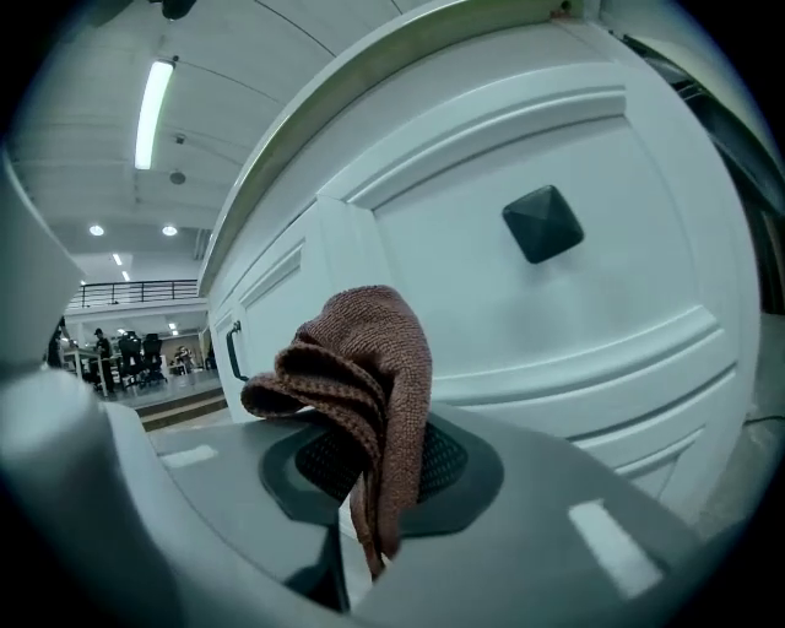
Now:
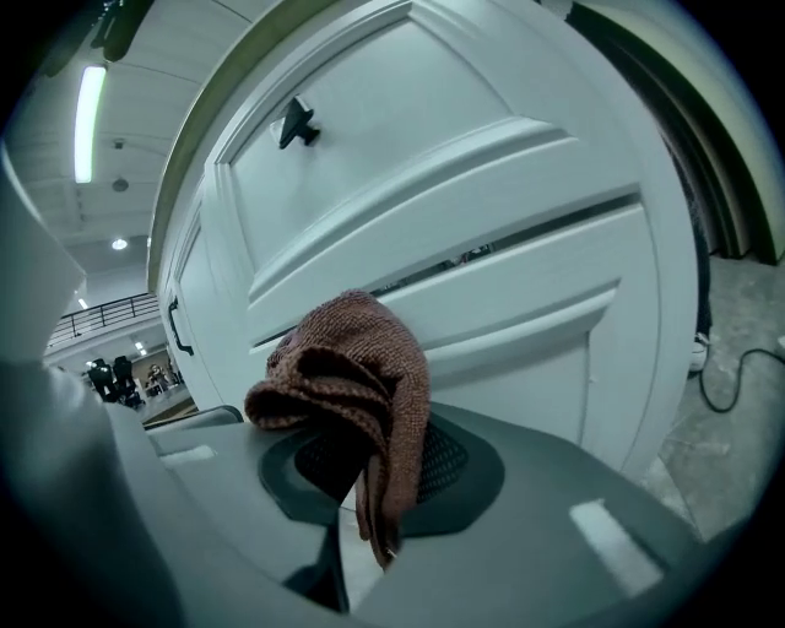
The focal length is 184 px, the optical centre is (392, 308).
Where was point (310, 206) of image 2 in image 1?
[535, 337]
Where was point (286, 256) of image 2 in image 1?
[489, 382]
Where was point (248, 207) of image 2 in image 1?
[418, 292]
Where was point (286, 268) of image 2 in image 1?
[487, 394]
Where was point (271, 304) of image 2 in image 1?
hidden
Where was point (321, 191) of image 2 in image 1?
[553, 326]
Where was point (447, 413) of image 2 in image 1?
on the gripper
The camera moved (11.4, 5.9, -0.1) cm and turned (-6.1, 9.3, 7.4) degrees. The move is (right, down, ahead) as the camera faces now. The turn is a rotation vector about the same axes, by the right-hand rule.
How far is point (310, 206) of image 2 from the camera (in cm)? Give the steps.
In image 1: (535, 337)
Lens distortion: too large to triangulate
Estimated depth ≈ 10.0 cm
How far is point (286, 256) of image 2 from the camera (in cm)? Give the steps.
In image 1: (489, 382)
Lens distortion: too large to triangulate
Estimated depth ≈ 10.9 cm
